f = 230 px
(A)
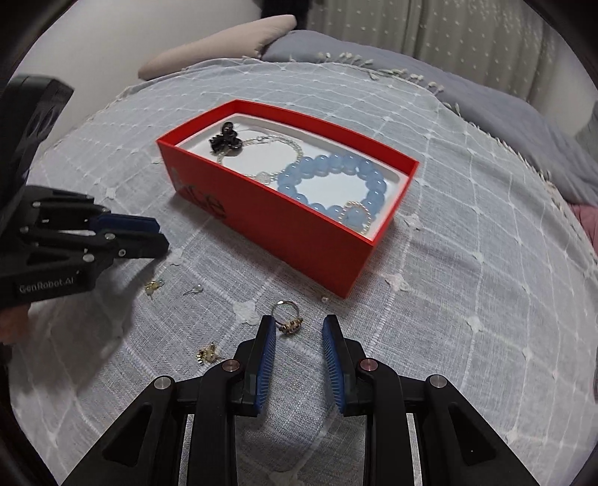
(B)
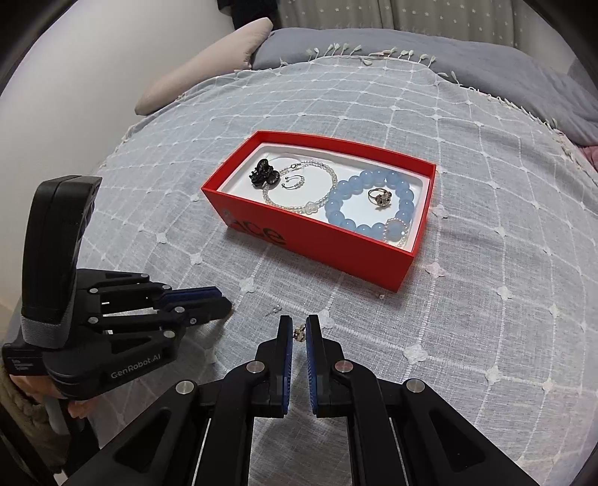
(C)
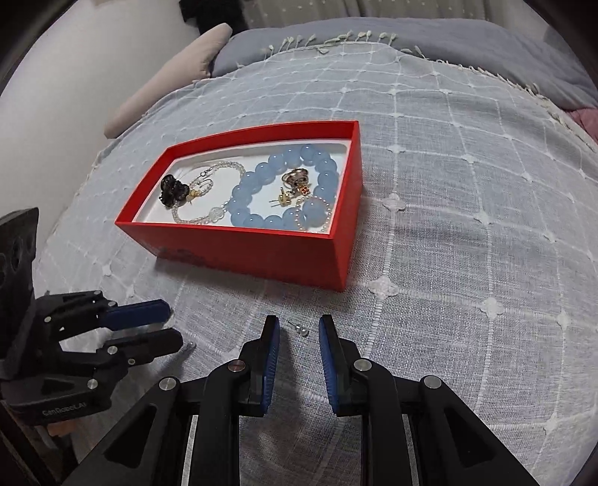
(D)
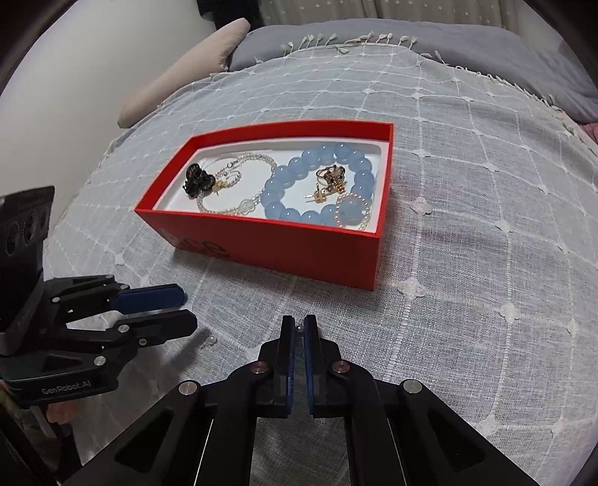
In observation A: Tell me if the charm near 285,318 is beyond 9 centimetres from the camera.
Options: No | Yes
Yes
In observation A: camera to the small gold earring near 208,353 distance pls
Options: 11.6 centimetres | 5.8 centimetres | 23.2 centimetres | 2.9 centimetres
11.6 centimetres
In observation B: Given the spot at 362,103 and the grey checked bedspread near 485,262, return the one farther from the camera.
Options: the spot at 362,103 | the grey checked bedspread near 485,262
the spot at 362,103
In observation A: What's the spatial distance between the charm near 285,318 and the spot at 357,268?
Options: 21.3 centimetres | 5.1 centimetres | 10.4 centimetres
5.1 centimetres
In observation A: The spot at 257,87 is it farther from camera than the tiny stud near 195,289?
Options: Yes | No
Yes
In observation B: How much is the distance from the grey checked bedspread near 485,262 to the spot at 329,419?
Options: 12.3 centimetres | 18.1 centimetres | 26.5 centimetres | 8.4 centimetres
18.1 centimetres
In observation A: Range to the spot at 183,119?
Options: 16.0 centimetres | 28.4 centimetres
28.4 centimetres
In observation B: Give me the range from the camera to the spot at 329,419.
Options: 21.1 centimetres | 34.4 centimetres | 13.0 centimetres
13.0 centimetres
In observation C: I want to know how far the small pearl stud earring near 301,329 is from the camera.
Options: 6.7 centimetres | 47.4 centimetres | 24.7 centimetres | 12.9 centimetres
12.9 centimetres
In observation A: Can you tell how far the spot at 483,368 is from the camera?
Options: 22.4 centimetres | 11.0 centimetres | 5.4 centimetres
11.0 centimetres
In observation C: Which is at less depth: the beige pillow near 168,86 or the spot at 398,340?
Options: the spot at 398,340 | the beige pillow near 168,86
the spot at 398,340
